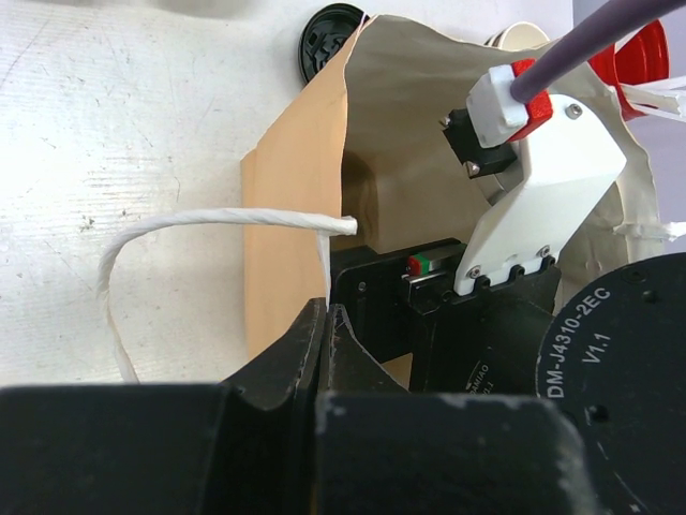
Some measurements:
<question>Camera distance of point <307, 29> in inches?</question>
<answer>roughly 14.6 inches</answer>
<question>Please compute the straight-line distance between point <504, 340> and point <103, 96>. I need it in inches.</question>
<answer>roughly 13.0 inches</answer>
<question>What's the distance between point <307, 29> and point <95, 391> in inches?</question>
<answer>roughly 15.8 inches</answer>
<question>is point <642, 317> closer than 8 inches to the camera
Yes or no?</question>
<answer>yes</answer>
